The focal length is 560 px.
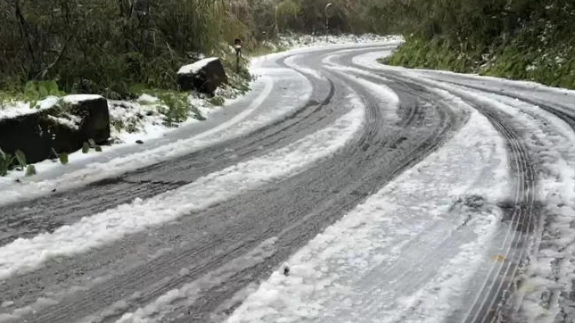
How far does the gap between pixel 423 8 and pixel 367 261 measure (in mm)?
17895

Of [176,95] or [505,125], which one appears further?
[176,95]

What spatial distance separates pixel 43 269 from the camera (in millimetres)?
2647

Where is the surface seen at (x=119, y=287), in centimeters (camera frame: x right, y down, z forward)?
(-77, 58, 250)

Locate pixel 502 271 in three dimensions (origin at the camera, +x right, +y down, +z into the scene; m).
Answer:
(1.02, 0.53, 2.77)

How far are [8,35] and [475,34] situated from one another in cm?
1450

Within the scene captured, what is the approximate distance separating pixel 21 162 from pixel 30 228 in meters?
1.47

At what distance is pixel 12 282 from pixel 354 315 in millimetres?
1556

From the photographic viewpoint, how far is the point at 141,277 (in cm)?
262

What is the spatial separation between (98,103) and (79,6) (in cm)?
212

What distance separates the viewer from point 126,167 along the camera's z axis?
477cm

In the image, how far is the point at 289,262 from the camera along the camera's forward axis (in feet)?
9.23

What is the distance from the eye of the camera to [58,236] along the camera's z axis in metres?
3.07

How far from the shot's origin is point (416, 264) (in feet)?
9.28

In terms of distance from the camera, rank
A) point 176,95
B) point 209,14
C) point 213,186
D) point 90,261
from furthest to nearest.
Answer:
1. point 209,14
2. point 176,95
3. point 213,186
4. point 90,261

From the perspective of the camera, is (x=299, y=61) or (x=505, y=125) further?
(x=299, y=61)

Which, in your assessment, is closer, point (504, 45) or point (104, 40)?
point (104, 40)

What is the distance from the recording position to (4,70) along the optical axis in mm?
6459

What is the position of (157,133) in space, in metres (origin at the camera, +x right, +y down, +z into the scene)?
(-1.55, -0.33, 6.52)

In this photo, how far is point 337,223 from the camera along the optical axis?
3398 millimetres

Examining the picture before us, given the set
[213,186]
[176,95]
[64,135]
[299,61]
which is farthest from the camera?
[299,61]

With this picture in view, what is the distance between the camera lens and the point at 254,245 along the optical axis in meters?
3.05

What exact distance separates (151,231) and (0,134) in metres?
2.11
